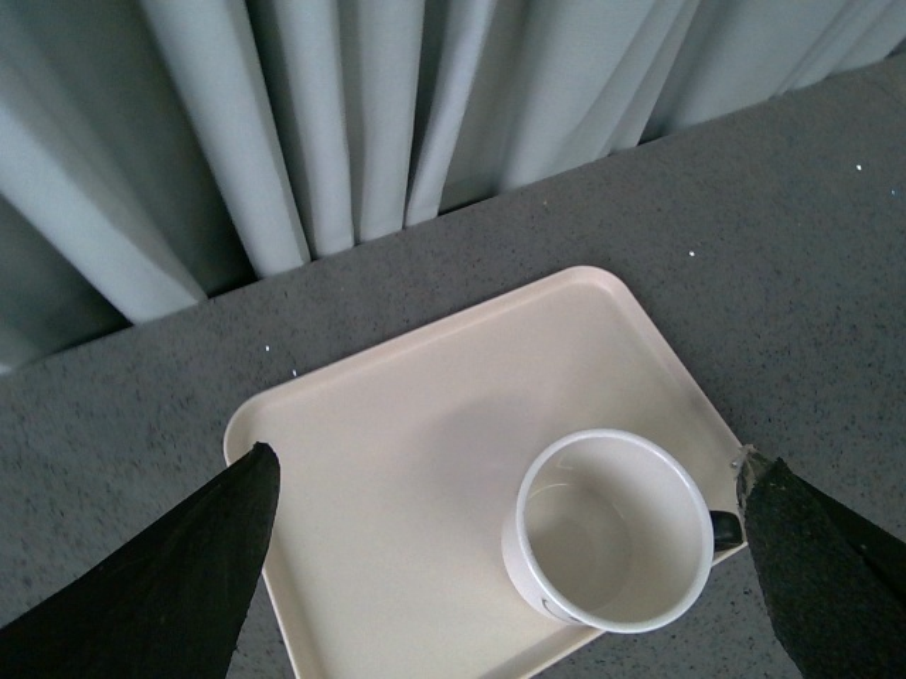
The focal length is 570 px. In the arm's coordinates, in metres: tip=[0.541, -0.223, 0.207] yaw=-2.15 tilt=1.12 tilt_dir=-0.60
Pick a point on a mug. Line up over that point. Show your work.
Mug: at (609, 531)
Spot straight below the gripper: (434, 643)
Error right in the image ≈ 0.106 m
Error up in the image ≈ 0.063 m
Image right, in the arm's axes = (cos(yaw), sin(yaw)) = (cos(-2.15), sin(-2.15)) = (-0.547, -0.837)
Image up, in the arm's axes = (-sin(yaw), cos(yaw)) = (0.837, -0.547)
Move = error right · image right + error up · image up = 0.106 · (-0.547, -0.837) + 0.063 · (0.837, -0.547) = (-0.005, -0.123) m
New position = tip + move = (0.541, -0.223) + (-0.005, -0.123) = (0.536, -0.346) m
Length of the move = √((-0.005)² + (-0.123)²) = 0.123 m
Lined up already (within 0.02 m)? 0.123 ≥ 0.02, so no
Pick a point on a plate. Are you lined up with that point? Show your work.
Plate: at (426, 426)
Spot straight below the gripper: (434, 643)
Error right in the image ≈ -0.010 m
Error up in the image ≈ 0.129 m
Image right, in the arm's axes = (cos(yaw), sin(yaw)) = (cos(-2.15), sin(-2.15)) = (-0.547, -0.837)
Image up, in the arm's axes = (-sin(yaw), cos(yaw)) = (0.837, -0.547)
Move = error right · image right + error up · image up = -0.010 · (-0.547, -0.837) + 0.129 · (0.837, -0.547) = (0.113, -0.062) m
New position = tip + move = (0.541, -0.223) + (0.113, -0.062) = (0.654, -0.285) m
Length of the move = √(0.113² + (-0.062)²) = 0.129 m
Lined up (within 0.02 m)? 0.129 ≥ 0.02, so no
